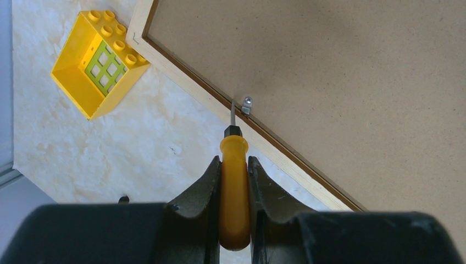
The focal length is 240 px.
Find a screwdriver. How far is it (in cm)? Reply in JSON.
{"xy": [233, 217], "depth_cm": 10.2}
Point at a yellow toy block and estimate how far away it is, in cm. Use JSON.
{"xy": [99, 67], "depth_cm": 26.6}
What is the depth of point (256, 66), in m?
0.200
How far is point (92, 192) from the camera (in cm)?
39.9
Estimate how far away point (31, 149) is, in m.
0.411
